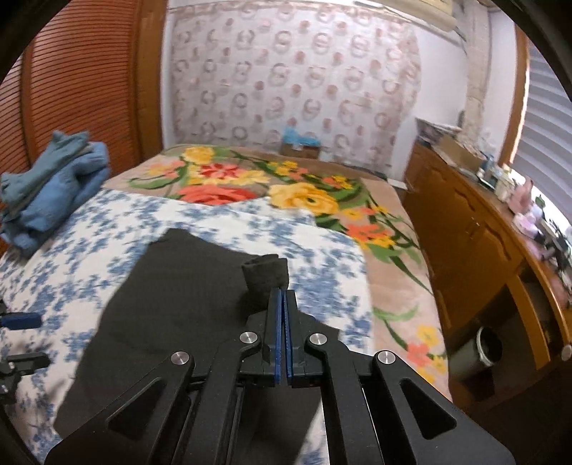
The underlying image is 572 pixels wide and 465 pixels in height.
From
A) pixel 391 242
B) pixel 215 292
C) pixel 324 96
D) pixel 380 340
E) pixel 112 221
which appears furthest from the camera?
pixel 324 96

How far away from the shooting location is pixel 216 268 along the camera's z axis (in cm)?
24.4

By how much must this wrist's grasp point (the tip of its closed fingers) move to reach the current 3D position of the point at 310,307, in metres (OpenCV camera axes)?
(0.031, 0.037, 0.095)

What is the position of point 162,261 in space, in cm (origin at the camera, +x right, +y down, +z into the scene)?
(-14.1, 2.9, 23.7)

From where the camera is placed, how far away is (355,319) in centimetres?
21.3

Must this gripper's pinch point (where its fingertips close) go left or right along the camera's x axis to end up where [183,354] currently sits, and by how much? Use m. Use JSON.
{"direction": "left", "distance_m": 0.035}

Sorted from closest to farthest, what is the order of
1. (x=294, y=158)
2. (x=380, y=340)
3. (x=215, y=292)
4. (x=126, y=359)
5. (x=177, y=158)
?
(x=126, y=359)
(x=215, y=292)
(x=380, y=340)
(x=177, y=158)
(x=294, y=158)

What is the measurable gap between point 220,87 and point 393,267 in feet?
6.487

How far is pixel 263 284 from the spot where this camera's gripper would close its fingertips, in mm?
18

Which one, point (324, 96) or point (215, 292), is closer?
point (215, 292)

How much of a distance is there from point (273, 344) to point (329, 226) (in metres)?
0.773

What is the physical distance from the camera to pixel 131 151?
105.8cm

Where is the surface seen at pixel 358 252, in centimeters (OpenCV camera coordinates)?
(11.1, 2.1, 29.7)

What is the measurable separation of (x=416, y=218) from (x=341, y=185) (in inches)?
34.81

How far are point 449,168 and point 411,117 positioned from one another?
723 mm

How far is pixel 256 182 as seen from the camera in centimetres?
103.6

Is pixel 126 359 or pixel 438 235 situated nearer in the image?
pixel 126 359

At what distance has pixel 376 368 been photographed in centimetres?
5.9

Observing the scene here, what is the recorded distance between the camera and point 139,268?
0.223 metres

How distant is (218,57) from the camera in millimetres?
1431

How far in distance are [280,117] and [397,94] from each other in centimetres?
106.4

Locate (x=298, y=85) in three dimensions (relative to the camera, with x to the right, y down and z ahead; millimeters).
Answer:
(156, -1288, 1547)

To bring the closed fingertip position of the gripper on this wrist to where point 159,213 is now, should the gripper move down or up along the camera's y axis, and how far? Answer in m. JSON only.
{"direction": "up", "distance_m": 0.075}

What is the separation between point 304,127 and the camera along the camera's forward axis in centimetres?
177.2

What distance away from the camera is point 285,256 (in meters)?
0.278

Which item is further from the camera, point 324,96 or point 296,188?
point 324,96

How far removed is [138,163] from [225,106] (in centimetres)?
101.7
